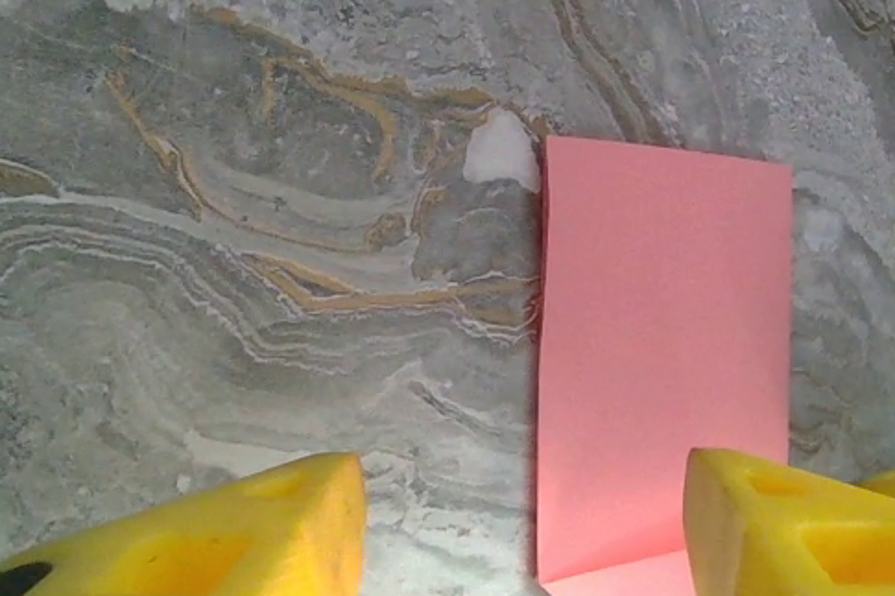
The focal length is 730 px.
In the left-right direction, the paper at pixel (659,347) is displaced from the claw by 1.4 in right.
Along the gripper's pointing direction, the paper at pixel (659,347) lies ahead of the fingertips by 3.5 in.
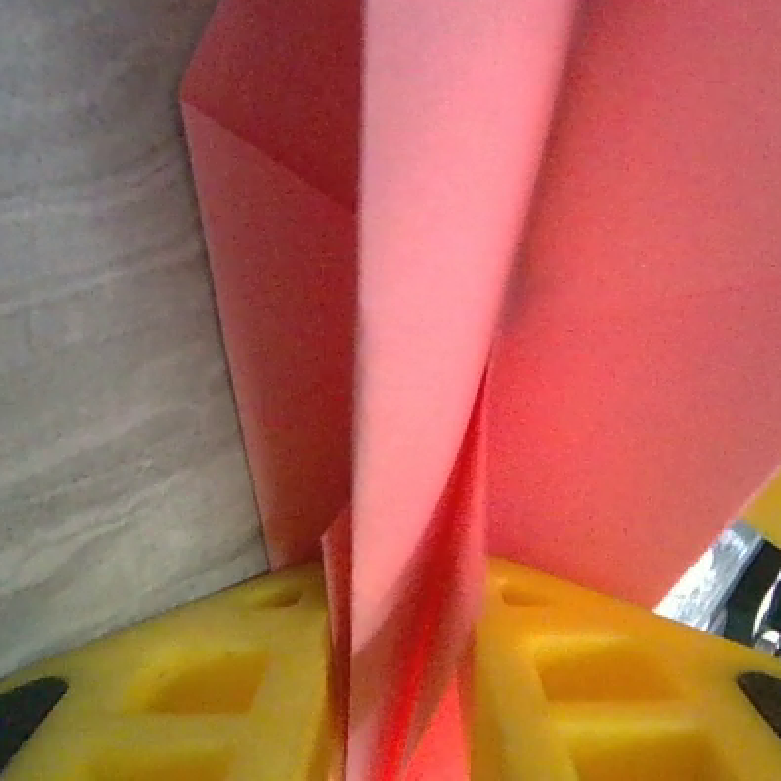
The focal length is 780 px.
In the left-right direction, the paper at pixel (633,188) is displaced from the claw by 0.8 in right.
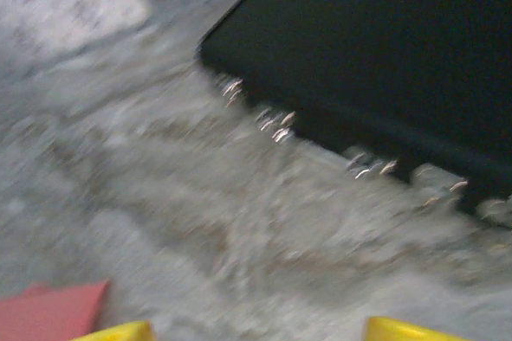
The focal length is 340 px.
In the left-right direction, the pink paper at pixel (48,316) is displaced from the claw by 7.5 in left.
